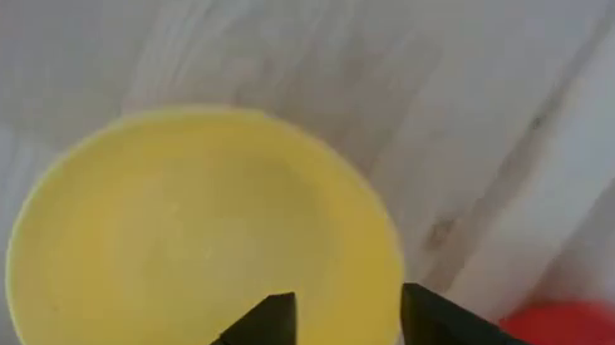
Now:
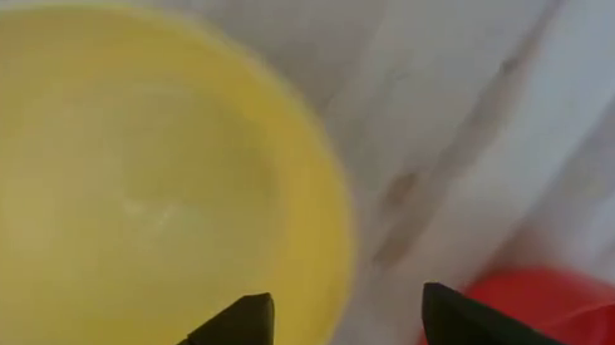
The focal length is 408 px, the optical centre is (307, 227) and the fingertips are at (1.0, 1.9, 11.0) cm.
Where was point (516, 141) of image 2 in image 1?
[547, 186]
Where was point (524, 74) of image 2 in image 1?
[551, 129]
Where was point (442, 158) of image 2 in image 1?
[477, 204]
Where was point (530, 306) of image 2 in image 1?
[567, 339]
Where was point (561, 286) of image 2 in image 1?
[597, 321]
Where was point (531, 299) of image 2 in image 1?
[568, 332]
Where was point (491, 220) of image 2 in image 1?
[528, 257]
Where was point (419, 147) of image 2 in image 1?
[457, 194]
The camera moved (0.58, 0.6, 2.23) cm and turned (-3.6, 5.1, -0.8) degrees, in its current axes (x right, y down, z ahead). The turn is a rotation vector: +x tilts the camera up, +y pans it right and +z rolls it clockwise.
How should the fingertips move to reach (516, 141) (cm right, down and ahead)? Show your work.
Match in image 1: (547, 186)
Lens distortion: small
Corrected for the turn = (547, 186) rotated by (3.6, -5.1, 0.8) degrees = (503, 165)
Parallax in y = 165 - 141 = 24 px
Pixels from centre = 165 - 227 = -62 px
Depth = (focal length · move down - pixels from centre · move ahead) / parallax = (408 · 0.6 - (-62) · 2.23) / 24 = (244.8 - (-138.26)) / 24 = 383.06 / 24 = 16.0 cm
Right of the camera = (x - centre x) · depth / focal length = (516 - 307) · 16.0 / 408 = 8.2 cm
Down from the camera = (y - centre y) · depth / focal length = (141 - 227) · 16.0 / 408 = -3.4 cm
From the fingertips = (right, down, depth) - fingertips = (8.2, -3.4, 16.0) - (1.0, 1.9, 11.0) = (7.2, -5.3, 5.0) cm
Would closing now pinch that exact spot? no
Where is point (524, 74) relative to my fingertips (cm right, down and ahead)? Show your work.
Match in image 1: (551, 129)
Lens distortion: small
Corrected for the turn = (551, 129) rotated by (3.6, -5.1, 0.8) degrees = (509, 110)
Parallax in y = 110 - 74 = 36 px
Pixels from centre = 110 - 227 = -117 px
Depth = (focal length · move down - pixels from centre · move ahead) / parallax = (408 · 0.6 - (-117) · 2.23) / 36 = (244.8 - (-260.91)) / 36 = 505.71 / 36 = 14.0 cm
Right of the camera = (x - centre x) · depth / focal length = (524 - 307) · 14.0 / 408 = 7.4 cm
Down from the camera = (y - centre y) · depth / focal length = (74 - 227) · 14.0 / 408 = -5.2 cm
From the fingertips = (right, down, depth) - fingertips = (7.4, -5.2, 14.0) - (1.0, 1.9, 11.0) = (6.4, -7.1, 3.0) cm
Would closing now pinch that exact spot? no
